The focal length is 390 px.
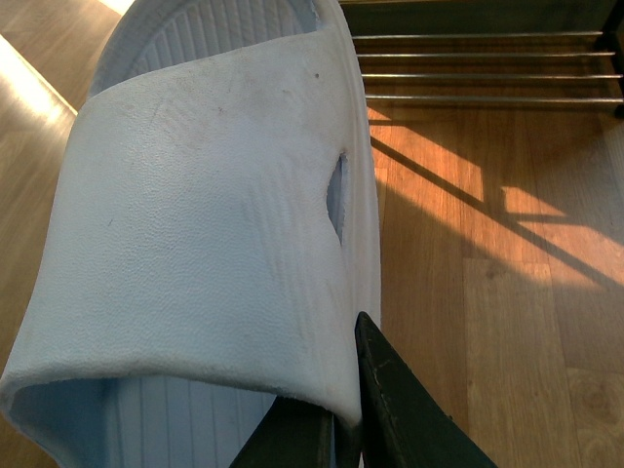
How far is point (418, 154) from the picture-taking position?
63.3cm

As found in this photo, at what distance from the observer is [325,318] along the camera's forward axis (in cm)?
7.1

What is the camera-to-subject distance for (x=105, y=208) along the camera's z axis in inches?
3.06

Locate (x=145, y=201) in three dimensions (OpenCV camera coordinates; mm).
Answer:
(-33, -7, 76)

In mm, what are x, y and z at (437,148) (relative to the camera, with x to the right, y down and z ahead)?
(204, -147, 634)

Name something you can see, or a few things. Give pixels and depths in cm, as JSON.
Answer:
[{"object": "slide", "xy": [214, 224], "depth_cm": 7.2}]

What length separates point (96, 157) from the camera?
0.085 metres

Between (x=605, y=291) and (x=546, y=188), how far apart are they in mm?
165

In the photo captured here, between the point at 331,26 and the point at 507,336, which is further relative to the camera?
the point at 507,336

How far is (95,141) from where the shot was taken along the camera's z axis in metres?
0.088

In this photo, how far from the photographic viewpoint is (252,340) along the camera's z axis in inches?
2.54

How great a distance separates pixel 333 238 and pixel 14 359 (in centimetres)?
6.6

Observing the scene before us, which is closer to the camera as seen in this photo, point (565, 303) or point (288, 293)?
point (288, 293)

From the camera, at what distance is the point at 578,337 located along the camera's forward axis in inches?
18.30

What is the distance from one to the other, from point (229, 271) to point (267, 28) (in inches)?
3.53

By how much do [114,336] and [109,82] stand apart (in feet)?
0.286

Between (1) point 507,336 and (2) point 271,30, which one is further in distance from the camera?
(1) point 507,336

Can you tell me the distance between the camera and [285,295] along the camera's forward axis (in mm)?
68
